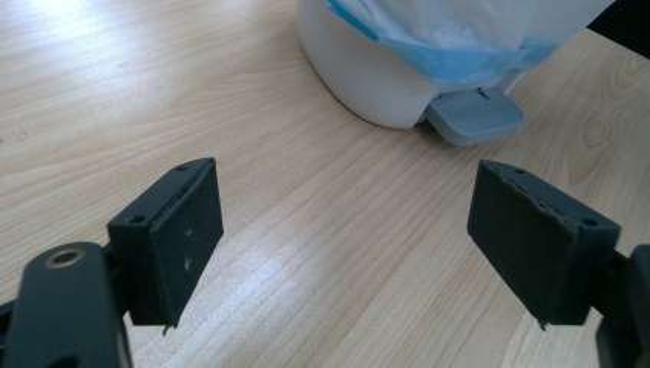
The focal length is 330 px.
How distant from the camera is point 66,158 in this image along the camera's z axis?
0.614 feet

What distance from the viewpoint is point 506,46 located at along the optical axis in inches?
6.95

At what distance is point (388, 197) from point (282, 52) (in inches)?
6.09

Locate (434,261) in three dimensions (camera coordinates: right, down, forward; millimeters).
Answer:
(63, 44, 190)

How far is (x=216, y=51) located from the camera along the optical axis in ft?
0.87

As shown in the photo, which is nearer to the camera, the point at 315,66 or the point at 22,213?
the point at 22,213

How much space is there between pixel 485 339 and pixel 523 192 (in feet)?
0.40

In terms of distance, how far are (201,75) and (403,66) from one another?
14.6cm

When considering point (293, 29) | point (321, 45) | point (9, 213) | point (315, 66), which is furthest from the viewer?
point (293, 29)

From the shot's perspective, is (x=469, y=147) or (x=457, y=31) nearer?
(x=457, y=31)

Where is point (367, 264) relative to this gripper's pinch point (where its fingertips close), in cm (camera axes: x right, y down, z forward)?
(1.3, 4.2, 7.1)

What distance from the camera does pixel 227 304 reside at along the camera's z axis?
0.520ft

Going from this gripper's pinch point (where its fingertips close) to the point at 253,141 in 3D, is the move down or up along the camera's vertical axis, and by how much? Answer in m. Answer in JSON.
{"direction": "up", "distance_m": 0.030}

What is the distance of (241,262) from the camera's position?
0.17 meters

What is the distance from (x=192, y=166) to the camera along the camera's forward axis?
0.10 meters

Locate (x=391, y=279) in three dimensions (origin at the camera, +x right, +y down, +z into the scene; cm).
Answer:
(3.6, 5.2, 18.0)

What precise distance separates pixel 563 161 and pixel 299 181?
8.31 inches

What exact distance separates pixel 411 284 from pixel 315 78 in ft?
0.56

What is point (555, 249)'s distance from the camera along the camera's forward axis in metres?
0.07

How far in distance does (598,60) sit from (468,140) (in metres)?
0.29

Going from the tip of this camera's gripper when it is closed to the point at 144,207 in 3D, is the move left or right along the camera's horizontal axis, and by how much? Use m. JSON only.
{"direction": "left", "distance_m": 0.050}

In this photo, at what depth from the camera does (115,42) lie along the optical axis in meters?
0.25

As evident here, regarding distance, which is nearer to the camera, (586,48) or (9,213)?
(9,213)

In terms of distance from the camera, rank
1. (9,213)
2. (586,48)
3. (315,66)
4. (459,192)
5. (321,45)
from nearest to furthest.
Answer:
(9,213)
(459,192)
(321,45)
(315,66)
(586,48)

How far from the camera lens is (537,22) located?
17.7 cm

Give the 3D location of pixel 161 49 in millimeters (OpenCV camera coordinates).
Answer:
(-125, -103, 254)

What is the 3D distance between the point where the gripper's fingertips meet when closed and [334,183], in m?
0.10
